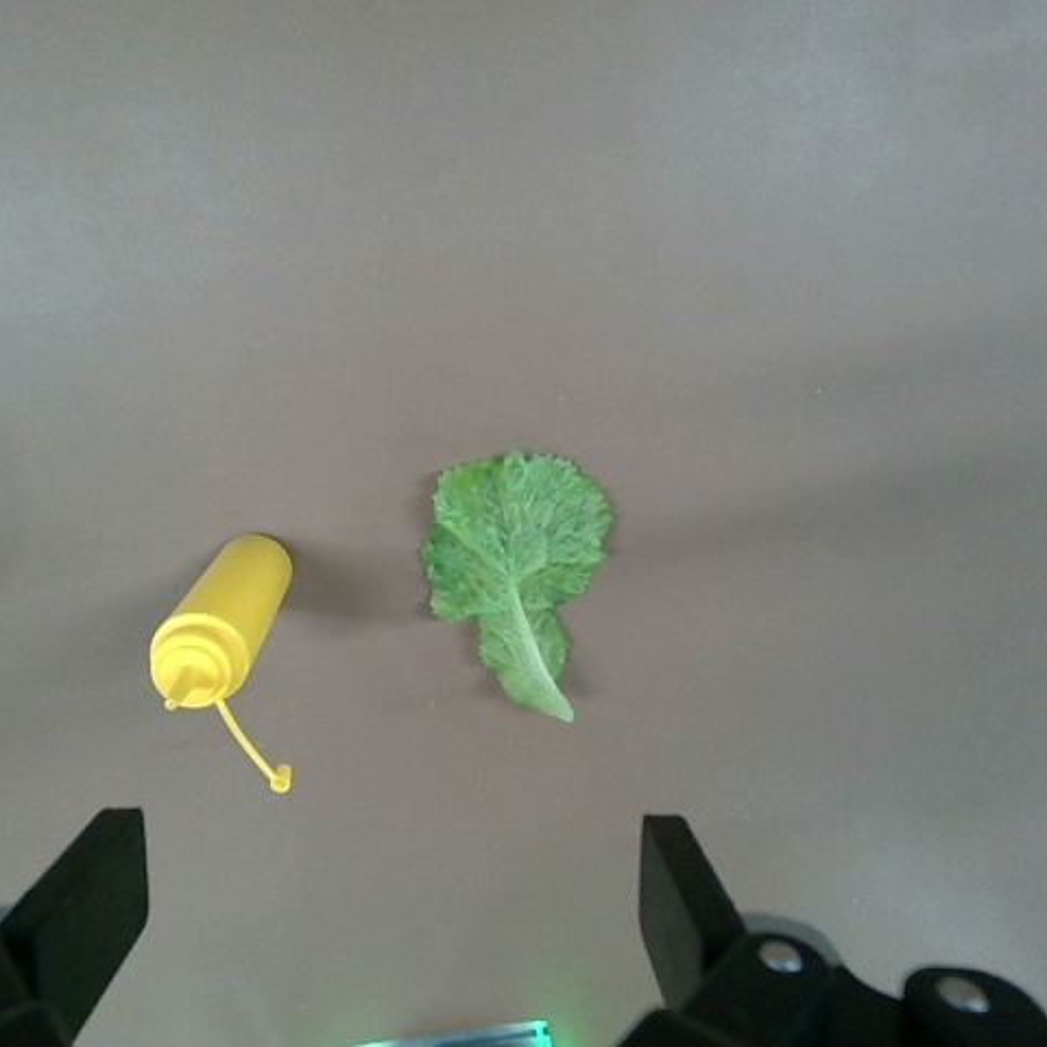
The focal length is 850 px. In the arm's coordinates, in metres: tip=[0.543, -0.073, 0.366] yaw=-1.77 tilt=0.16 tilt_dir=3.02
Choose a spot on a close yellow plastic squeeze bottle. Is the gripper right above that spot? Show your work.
Close yellow plastic squeeze bottle: pixel (206, 644)
Spot straight below the gripper: (425, 464)
Offset right in the image: about -0.098 m
Offset up in the image: about -0.050 m
Image right, in the arm's axes = (cos(yaw), sin(yaw)) = (cos(-1.77), sin(-1.77)) = (-0.198, -0.980)
Image up, in the arm's axes = (-sin(yaw), cos(yaw)) = (0.980, -0.198)
Move = offset right * image right + offset up * image up = -0.098 * (-0.198, -0.980) + (-0.050) * (0.980, -0.198) = (-0.030, 0.106) m
Goal = tip + move = (0.543, -0.073) + (-0.030, 0.106) = (0.513, 0.033) m
Distance to move = sqrt((-0.030)^2 + 0.106^2) = 0.110 m
Lined up (within 0.02 m)? 0.110 >= 0.02, so no
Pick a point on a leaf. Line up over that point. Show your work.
Leaf: pixel (522, 524)
Spot straight below the gripper: (425, 464)
Offset right in the image: about 0.058 m
Offset up in the image: about -0.035 m
Image right, in the arm's axes = (cos(yaw), sin(yaw)) = (cos(-1.77), sin(-1.77)) = (-0.198, -0.980)
Image up, in the arm's axes = (-sin(yaw), cos(yaw)) = (0.980, -0.198)
Move = offset right * image right + offset up * image up = 0.058 * (-0.198, -0.980) + (-0.035) * (0.980, -0.198) = (-0.046, -0.050) m
Goal = tip + move = (0.543, -0.073) + (-0.046, -0.050) = (0.497, -0.123) m
Distance to move = sqrt((-0.046)^2 + (-0.050)^2) = 0.068 m
Lined up before moving (within 0.02 m)? 0.068 >= 0.02, so no
